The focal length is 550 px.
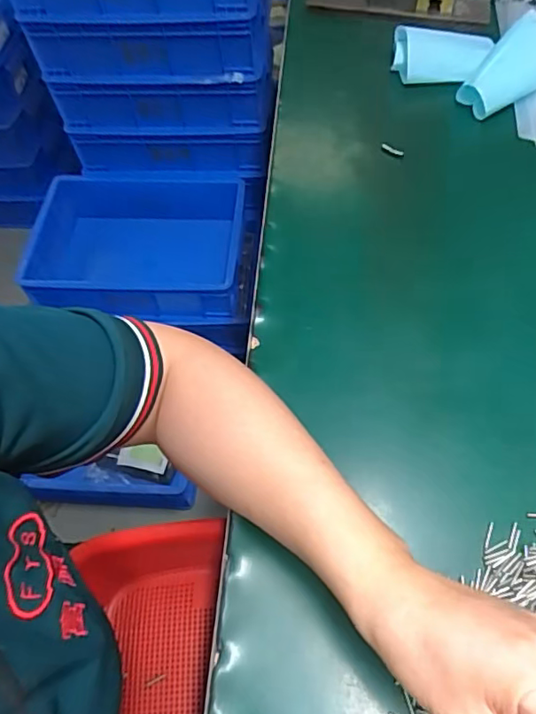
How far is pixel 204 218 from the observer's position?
4.134ft

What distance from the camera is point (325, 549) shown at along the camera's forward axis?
26.9 cm

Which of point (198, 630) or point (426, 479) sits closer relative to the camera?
point (426, 479)

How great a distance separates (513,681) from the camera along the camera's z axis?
8.05 inches

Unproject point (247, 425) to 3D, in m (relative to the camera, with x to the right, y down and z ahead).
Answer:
(-0.011, 0.041, 0.321)

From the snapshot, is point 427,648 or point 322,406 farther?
point 322,406

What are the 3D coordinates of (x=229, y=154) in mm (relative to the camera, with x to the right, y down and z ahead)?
(-74, -408, 1161)

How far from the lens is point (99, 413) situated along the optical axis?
0.314 meters

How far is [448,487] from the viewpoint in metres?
0.351

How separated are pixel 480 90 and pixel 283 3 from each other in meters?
1.789

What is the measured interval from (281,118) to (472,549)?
0.462m

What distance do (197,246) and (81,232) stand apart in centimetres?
25.4

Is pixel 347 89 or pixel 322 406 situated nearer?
pixel 322 406

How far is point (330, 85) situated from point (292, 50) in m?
0.073

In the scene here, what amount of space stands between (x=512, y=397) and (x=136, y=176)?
1.035m

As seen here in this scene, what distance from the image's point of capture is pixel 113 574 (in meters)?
0.436

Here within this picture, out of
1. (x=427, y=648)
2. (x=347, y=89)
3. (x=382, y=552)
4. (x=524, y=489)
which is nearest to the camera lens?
(x=427, y=648)

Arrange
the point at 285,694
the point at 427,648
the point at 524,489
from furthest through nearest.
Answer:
the point at 524,489, the point at 285,694, the point at 427,648

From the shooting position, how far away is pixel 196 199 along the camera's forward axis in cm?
123.7

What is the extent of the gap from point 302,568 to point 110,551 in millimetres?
166

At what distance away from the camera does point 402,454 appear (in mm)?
365

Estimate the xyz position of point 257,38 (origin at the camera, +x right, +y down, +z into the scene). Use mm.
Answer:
(-15, -545, 992)

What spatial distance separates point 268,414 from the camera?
0.327 metres
